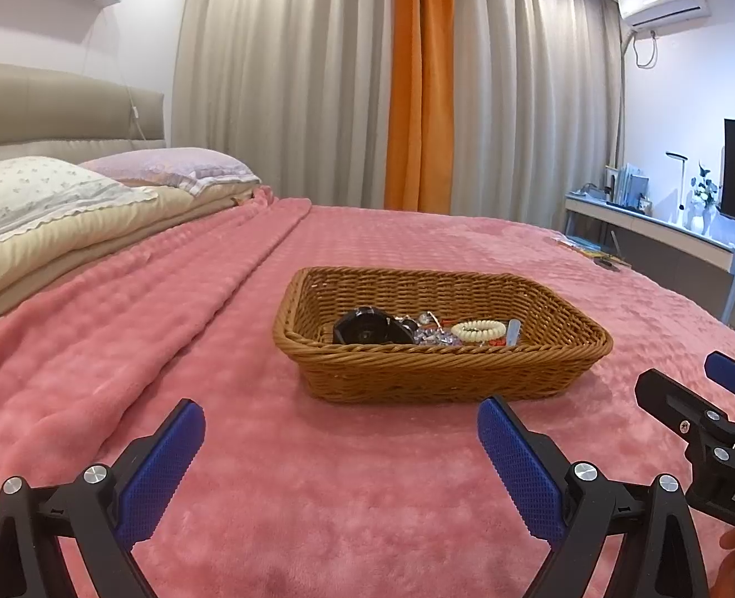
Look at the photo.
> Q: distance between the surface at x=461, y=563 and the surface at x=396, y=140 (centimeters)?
206.7
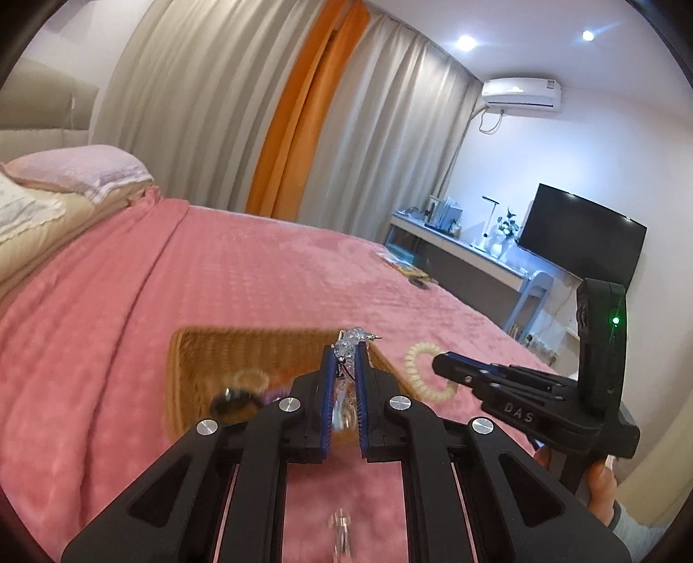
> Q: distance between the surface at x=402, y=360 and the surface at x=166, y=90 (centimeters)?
211.9
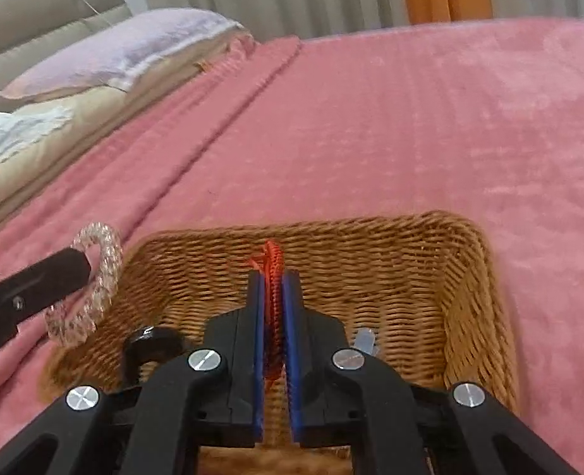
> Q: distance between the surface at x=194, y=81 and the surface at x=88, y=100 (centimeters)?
33.4
